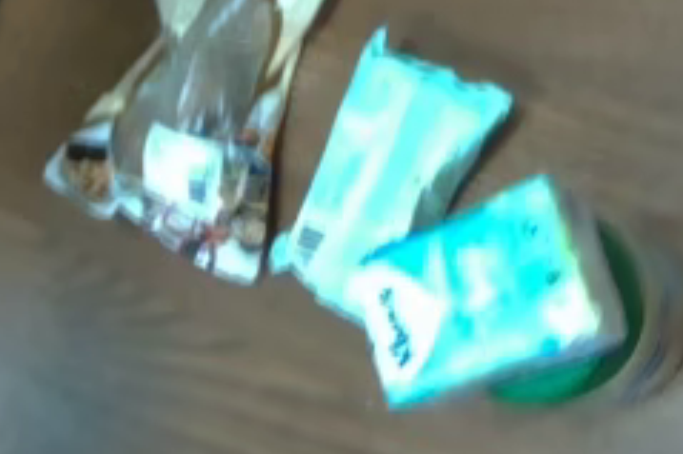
With y growing downward, would a filter keeping objects whose y is greater than the y of the Pantree pouch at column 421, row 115 keep the teal packet at column 487, row 301? Answer: Yes
Suppose the image is mirrored top-to-bottom; is the teal packet at column 487, row 301 then positioned higher in it than the Pantree pouch? Answer: Yes
A time-of-flight sensor at the camera times light round trips. Which gives the shorter round trip: the Pantree pouch or the teal packet at column 487, row 301? Answer: The teal packet
